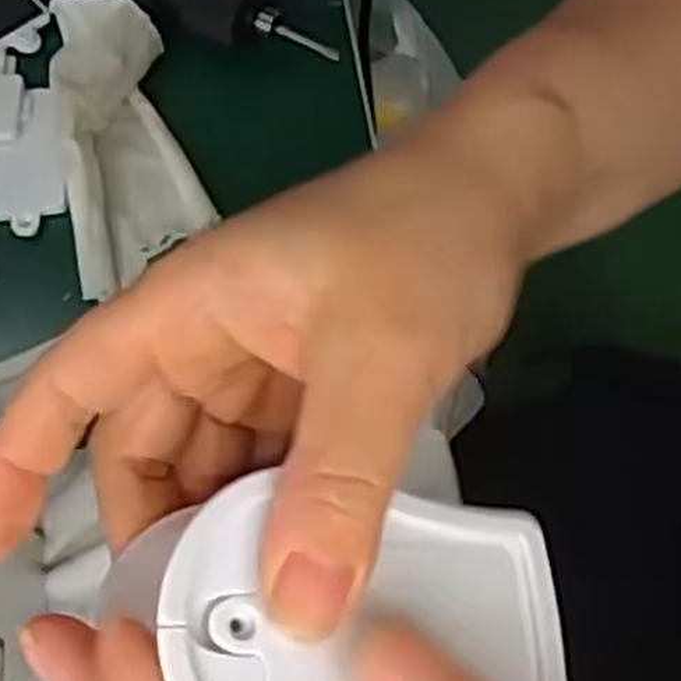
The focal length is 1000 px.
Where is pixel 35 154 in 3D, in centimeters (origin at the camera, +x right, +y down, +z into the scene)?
(-12.3, -7.5, 39.5)

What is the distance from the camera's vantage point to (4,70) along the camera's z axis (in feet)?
1.357

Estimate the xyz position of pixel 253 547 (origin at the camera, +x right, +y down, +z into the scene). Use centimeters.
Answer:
(-1.8, 4.2, 20.1)

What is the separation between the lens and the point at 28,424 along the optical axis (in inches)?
8.62

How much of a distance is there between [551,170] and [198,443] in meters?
0.111

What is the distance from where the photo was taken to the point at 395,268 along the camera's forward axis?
0.695ft

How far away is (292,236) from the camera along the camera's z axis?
0.218 metres

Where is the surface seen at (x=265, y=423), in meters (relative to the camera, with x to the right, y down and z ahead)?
(-0.020, 0.022, 0.264)

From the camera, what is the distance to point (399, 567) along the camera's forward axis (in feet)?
0.709

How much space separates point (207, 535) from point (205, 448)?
0.058 meters

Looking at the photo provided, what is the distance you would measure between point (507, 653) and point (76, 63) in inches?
10.99

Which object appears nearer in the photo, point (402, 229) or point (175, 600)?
point (175, 600)

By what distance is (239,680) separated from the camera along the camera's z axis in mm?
192

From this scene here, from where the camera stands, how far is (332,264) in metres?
0.213

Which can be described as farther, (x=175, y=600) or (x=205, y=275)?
(x=205, y=275)

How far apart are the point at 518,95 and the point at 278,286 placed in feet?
0.259

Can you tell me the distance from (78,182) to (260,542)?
213 millimetres

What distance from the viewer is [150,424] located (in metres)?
0.241

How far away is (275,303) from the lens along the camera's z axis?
21.6 cm

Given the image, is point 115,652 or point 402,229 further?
point 402,229

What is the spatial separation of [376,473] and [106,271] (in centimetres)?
20.2
